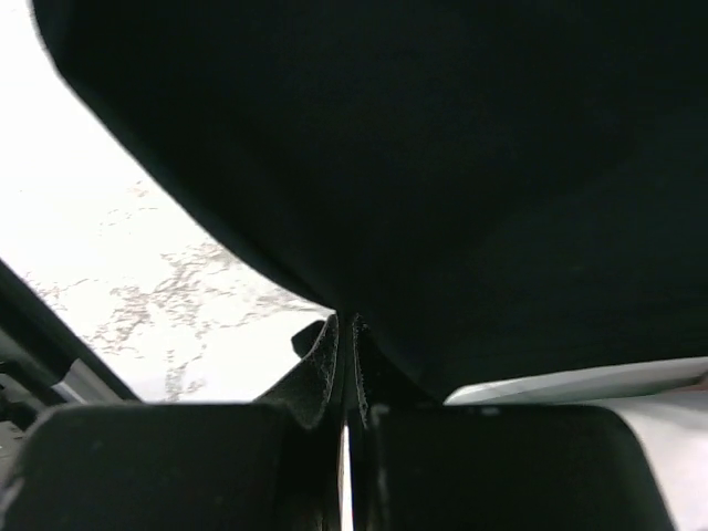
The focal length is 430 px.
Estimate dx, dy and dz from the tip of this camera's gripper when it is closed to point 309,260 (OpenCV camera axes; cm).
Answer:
(-1.8, -2.4, 5.2)

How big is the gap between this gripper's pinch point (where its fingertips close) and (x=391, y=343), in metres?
0.09

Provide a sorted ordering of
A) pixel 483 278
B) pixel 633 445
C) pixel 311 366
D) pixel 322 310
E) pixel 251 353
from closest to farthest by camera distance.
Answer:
1. pixel 633 445
2. pixel 311 366
3. pixel 483 278
4. pixel 322 310
5. pixel 251 353

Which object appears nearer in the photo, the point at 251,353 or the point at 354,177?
the point at 354,177

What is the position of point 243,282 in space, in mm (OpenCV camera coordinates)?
(-54, 8, 219)

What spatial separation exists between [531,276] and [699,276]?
7.4 centimetres

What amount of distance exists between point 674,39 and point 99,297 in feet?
0.89

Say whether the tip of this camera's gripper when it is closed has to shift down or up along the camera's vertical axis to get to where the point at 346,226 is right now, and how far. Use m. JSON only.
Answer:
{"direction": "up", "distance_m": 0.038}

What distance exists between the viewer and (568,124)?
157mm

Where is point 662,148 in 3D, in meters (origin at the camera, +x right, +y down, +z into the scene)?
(0.116, -0.044, 0.160)

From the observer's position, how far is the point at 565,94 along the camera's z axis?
0.15 meters

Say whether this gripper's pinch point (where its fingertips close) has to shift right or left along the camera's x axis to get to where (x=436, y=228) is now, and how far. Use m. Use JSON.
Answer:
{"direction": "right", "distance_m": 0.038}

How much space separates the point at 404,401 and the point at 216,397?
0.748ft

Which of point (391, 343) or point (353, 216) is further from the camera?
point (391, 343)

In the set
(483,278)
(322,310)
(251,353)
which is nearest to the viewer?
(483,278)

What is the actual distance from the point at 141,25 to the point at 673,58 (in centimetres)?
17.9

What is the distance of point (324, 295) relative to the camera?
0.21 metres

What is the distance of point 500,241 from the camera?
188 mm

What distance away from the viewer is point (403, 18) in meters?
0.14

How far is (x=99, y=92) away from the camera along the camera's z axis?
158 mm

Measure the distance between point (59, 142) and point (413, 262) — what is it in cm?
16.0

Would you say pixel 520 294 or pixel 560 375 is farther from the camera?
pixel 560 375

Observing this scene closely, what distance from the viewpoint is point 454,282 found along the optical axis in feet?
0.67

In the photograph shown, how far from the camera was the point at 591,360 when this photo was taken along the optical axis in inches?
8.96

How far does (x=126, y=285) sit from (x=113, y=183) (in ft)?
0.20

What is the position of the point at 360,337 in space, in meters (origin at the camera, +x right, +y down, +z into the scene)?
(0.002, 0.020, 0.118)

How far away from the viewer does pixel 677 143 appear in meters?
0.16
